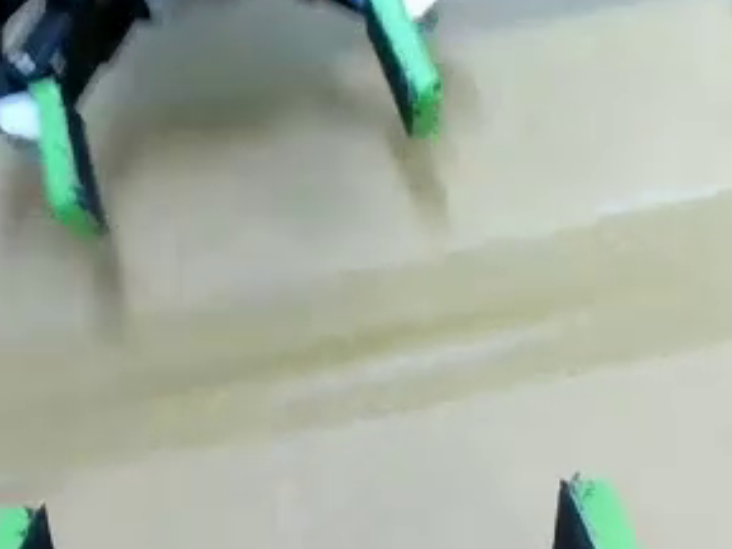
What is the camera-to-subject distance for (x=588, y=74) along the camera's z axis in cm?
28.5

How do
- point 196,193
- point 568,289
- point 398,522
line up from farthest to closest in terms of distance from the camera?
point 196,193 → point 568,289 → point 398,522

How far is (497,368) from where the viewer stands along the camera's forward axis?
0.722 feet

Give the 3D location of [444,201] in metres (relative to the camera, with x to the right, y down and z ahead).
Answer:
(0.022, -0.020, 0.257)

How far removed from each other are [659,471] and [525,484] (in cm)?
3.1

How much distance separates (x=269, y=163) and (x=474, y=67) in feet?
0.246

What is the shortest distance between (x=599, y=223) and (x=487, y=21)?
272 mm

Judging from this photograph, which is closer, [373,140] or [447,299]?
[447,299]

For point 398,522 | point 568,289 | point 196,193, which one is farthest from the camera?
point 196,193

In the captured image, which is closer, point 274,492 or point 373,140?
point 274,492

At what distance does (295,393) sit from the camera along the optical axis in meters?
0.223

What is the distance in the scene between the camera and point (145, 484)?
211mm

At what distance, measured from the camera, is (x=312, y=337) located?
23.3cm

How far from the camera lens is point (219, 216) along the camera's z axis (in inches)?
10.45

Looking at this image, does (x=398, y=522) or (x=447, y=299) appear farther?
(x=447, y=299)

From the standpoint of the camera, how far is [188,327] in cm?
24.1

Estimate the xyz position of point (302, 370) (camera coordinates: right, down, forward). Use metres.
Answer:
(-0.015, 0.024, 0.227)

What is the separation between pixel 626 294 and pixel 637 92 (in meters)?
0.081

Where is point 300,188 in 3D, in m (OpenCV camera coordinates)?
(-0.019, -0.025, 0.268)

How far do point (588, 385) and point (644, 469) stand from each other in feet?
0.083

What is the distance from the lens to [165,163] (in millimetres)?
284

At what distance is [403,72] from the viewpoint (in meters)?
0.226

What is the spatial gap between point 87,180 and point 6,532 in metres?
0.121
